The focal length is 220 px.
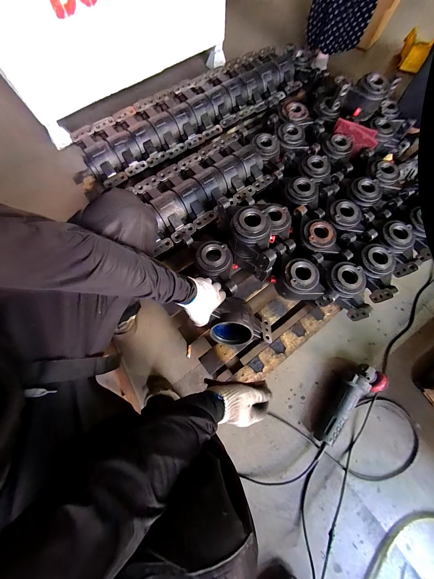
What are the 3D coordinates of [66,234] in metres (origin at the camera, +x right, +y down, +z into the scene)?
(-0.189, -0.070, 0.272)

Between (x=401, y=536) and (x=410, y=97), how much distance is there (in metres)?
1.49

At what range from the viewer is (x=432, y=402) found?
64.6cm

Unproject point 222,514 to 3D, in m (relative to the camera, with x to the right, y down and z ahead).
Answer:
(0.007, 0.274, 0.263)

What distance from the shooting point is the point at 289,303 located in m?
0.66

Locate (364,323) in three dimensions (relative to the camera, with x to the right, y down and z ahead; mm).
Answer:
(509, 118, 745)

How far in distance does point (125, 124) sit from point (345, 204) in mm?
807

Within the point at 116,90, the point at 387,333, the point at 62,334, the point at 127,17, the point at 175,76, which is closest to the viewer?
the point at 62,334

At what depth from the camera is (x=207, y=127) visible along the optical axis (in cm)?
82.1

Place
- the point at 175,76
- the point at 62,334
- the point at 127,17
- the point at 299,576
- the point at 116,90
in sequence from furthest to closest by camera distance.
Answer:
the point at 175,76 > the point at 116,90 > the point at 127,17 > the point at 299,576 > the point at 62,334

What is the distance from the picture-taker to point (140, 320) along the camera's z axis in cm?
74.8

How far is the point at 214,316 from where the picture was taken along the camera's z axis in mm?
538

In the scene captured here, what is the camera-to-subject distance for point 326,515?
56.7 cm

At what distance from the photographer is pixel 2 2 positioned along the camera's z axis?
2.217ft

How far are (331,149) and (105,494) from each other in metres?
1.04

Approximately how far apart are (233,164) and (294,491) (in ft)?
3.21

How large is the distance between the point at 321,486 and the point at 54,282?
80.5 cm

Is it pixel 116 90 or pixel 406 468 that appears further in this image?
pixel 116 90

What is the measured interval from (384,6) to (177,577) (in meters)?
2.13

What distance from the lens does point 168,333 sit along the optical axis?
29.70 inches

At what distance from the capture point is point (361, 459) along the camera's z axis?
0.60 m

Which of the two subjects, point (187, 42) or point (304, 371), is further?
point (187, 42)

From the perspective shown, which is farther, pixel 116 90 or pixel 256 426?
pixel 116 90
